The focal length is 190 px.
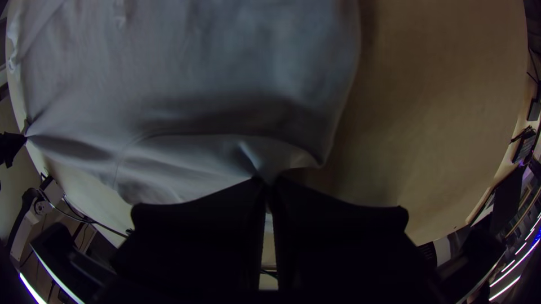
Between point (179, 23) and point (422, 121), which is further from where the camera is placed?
point (422, 121)

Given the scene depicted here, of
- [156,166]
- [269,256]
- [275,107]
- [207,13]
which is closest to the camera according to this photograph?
[207,13]

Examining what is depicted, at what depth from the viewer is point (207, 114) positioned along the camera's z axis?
10.9 centimetres

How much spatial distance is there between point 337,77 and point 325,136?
0.036 m

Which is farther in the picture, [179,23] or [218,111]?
[218,111]

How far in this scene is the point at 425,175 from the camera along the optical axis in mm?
134

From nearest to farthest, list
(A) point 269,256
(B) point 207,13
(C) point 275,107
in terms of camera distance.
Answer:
(B) point 207,13
(C) point 275,107
(A) point 269,256

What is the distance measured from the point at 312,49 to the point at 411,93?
0.075m

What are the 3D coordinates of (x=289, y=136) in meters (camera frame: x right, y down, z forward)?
(0.011, 0.005, 0.111)

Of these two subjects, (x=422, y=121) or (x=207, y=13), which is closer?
(x=207, y=13)

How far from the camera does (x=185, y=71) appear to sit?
0.097m

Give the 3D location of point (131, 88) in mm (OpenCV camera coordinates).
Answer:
(-92, -27, 103)

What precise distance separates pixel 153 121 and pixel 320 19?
0.117 metres

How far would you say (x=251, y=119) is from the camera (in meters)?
0.108

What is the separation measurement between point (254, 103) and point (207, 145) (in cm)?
4.1

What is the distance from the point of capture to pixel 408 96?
0.101 meters

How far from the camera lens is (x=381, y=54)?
91 millimetres

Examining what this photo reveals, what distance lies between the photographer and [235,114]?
108mm

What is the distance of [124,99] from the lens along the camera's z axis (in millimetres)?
106

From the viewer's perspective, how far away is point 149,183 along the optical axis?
14.4 centimetres

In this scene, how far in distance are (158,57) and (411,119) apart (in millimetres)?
168

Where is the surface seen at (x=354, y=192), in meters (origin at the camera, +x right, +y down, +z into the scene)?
(0.071, 0.054, 0.145)

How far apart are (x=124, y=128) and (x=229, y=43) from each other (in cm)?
10.5
